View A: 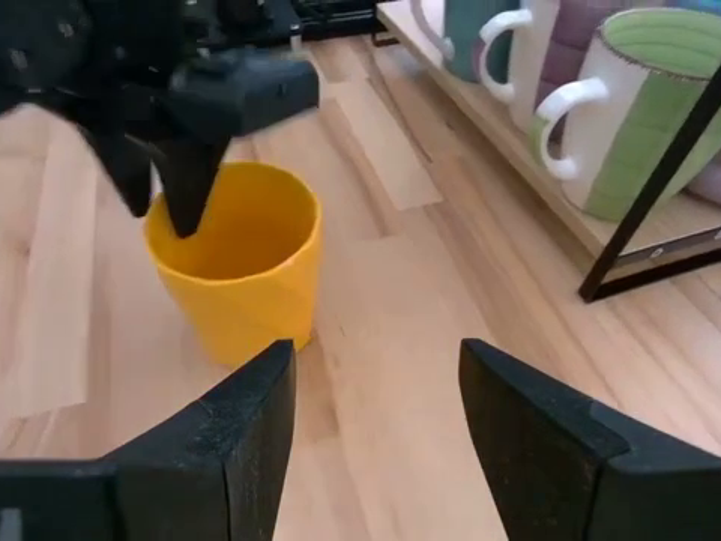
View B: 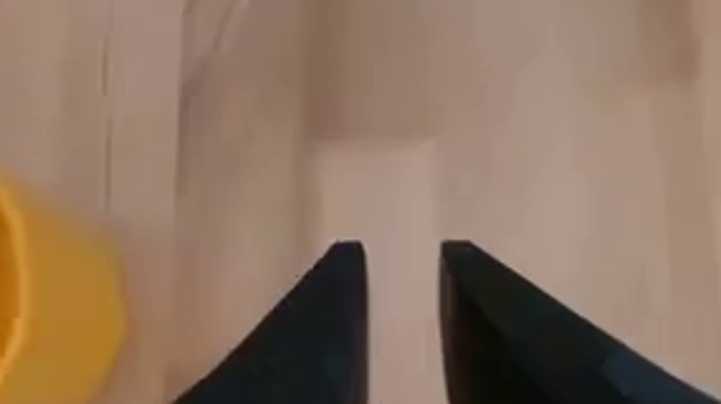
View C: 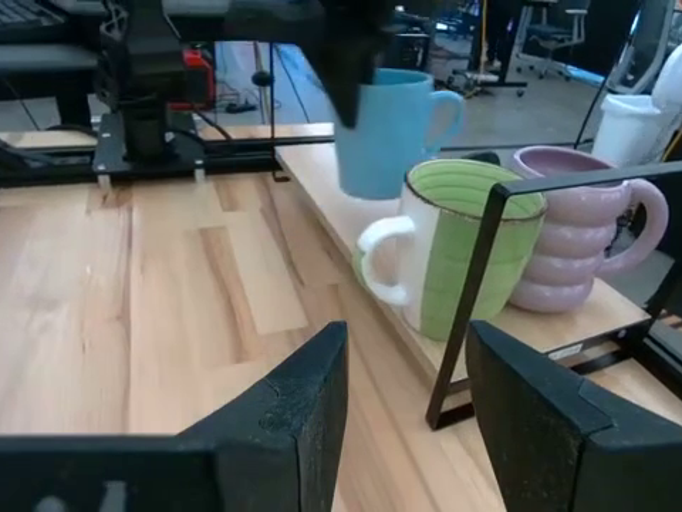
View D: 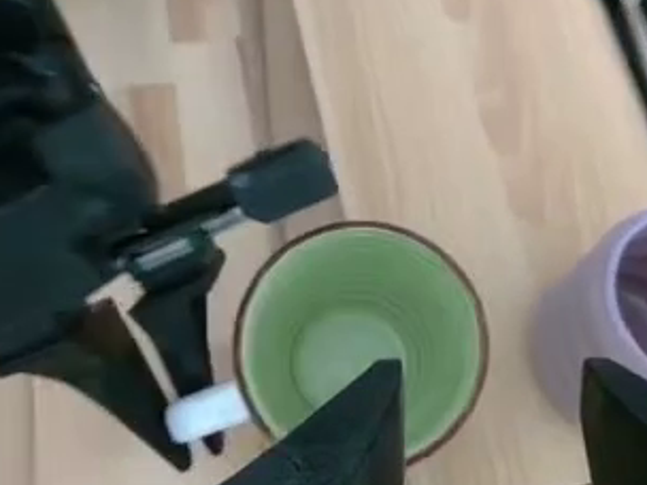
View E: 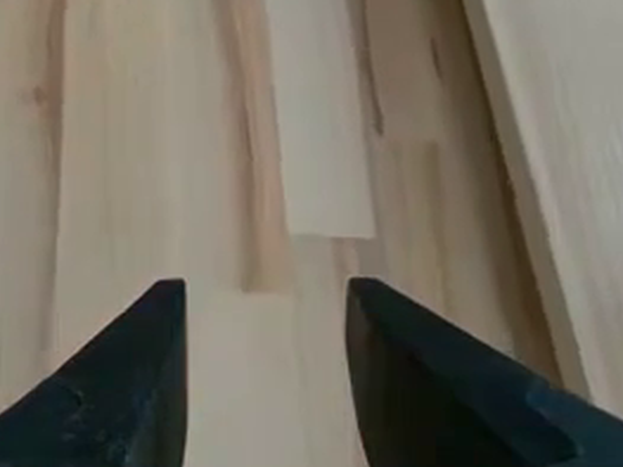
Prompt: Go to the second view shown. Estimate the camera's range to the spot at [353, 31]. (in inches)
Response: Around 11.8 in

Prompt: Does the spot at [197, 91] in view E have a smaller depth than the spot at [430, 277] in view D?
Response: No

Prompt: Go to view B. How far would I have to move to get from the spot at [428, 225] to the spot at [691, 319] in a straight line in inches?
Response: Around 3.6 in

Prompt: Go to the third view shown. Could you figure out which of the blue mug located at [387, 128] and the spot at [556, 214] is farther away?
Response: The blue mug located at [387, 128]

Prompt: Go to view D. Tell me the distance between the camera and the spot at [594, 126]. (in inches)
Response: Around 16.0 in

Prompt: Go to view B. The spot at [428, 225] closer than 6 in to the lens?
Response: No

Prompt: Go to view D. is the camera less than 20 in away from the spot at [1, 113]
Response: Yes

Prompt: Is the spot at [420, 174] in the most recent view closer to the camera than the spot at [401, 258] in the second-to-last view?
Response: No

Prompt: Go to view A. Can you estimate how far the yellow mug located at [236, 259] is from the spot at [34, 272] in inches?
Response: Around 6.5 in

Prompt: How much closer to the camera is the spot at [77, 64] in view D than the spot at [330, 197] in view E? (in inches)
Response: 3.7 in

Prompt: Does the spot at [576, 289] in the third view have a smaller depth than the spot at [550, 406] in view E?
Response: No

